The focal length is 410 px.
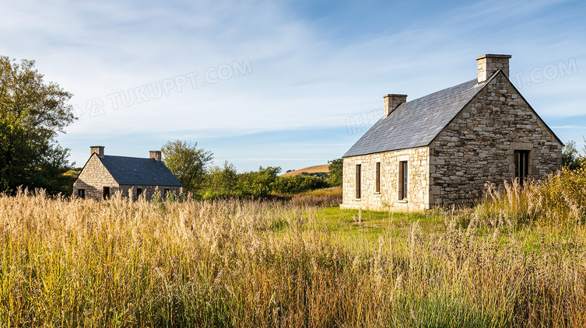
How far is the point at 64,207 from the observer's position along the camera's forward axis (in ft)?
23.7

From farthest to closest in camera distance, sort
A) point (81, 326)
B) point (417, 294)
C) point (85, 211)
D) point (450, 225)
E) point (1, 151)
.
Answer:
point (1, 151)
point (85, 211)
point (450, 225)
point (417, 294)
point (81, 326)

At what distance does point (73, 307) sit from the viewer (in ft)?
11.0

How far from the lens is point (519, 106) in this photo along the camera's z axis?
1618 cm

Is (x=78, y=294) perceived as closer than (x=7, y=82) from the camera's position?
Yes

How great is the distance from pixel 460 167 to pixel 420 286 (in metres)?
12.8

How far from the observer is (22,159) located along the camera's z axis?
2139cm

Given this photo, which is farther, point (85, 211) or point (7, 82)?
point (7, 82)

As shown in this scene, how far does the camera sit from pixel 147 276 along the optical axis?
3853 millimetres

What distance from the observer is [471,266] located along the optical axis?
4304mm

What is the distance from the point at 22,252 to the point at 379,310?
12.8ft

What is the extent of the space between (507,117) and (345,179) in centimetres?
871

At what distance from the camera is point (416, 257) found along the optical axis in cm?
475

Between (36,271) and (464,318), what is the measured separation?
4344 millimetres

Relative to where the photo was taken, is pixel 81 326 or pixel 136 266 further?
pixel 136 266

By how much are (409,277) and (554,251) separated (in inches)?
125

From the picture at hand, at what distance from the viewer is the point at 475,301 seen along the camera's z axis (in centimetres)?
381

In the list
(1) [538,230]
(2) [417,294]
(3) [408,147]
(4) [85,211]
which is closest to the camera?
(2) [417,294]

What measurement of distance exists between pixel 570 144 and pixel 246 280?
116 feet

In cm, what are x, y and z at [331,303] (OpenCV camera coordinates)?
(36, 131, 385)

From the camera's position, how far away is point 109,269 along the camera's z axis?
403cm

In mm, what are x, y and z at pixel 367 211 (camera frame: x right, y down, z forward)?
(3198, 2050, 17565)

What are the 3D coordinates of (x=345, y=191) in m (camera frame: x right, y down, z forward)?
(2.84, 1.51, 22.33)
